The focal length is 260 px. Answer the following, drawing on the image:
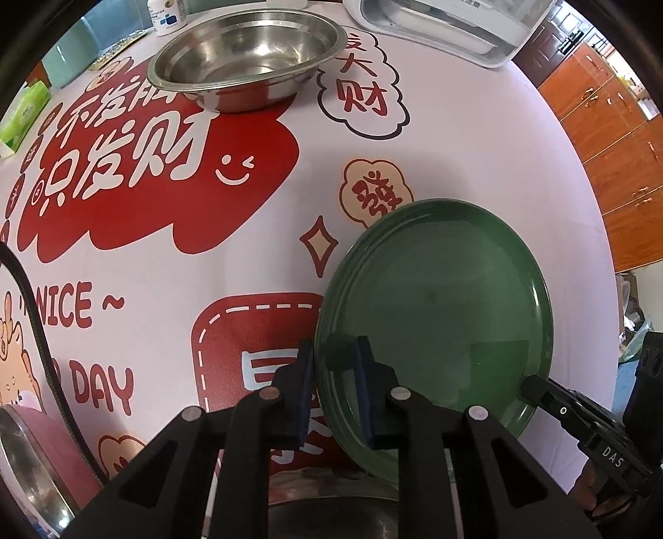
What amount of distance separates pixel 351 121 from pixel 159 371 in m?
0.21

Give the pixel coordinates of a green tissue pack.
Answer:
(22, 111)

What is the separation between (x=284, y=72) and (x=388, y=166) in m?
0.09

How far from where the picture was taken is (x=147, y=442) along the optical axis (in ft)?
0.35

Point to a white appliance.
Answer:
(446, 24)

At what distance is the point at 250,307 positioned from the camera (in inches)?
5.23

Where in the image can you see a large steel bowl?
[249,59]

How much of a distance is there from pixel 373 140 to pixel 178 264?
6.09 inches

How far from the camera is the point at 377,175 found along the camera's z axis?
0.16 metres

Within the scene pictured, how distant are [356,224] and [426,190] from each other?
0.06 meters

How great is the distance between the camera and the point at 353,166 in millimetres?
156

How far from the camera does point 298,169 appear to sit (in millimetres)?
151

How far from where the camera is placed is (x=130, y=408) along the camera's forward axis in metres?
0.11

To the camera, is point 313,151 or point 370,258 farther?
point 313,151

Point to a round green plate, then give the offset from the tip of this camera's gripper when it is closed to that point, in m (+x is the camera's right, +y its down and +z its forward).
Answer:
(439,314), offset (0.064, -0.015, 0.007)

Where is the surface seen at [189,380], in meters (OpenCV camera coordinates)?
(-0.079, 0.056, 0.120)

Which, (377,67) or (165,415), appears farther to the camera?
(377,67)

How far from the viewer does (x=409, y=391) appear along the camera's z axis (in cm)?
8.0

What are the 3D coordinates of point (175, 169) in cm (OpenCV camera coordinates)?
(-10.6, -7.7, 14.0)

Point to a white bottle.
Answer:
(165, 16)

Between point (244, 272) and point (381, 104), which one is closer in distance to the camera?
point (244, 272)

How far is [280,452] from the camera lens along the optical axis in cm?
12.0
